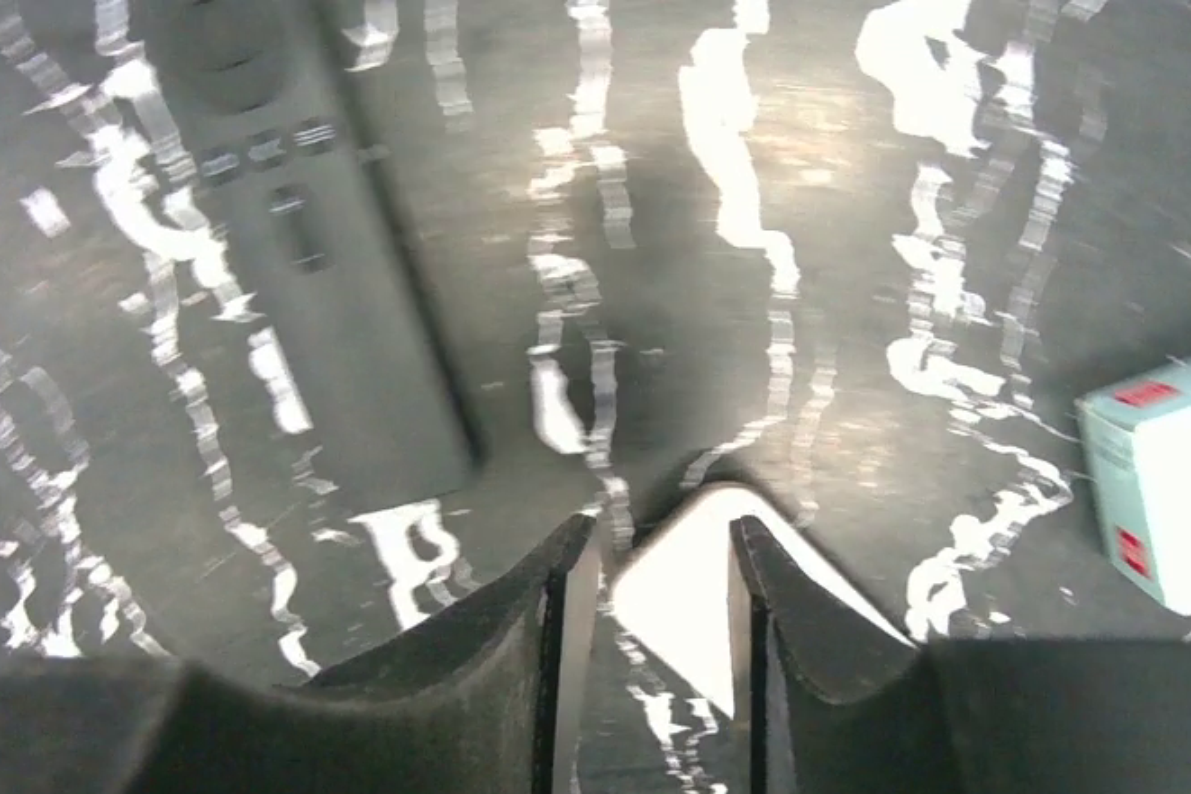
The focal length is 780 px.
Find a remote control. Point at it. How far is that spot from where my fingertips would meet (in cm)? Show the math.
Where the fingertips would meet: pixel (657, 533), depth ≈ 14.9 cm
Remote control: pixel (249, 72), depth ≈ 18.4 cm
Forward = object depth - fingertip depth = 18.4 - 14.9 = 3.5 cm
Right of the fingertips ≈ -9.9 cm
Down from the fingertips ≈ -10.5 cm
Distance = √(forward² + right² + down²) = √(3.5² + (-9.9)² + (-10.5)²) = 14.8 cm
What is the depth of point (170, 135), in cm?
18.8
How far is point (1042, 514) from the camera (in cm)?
23.3
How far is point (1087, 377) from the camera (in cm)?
22.2
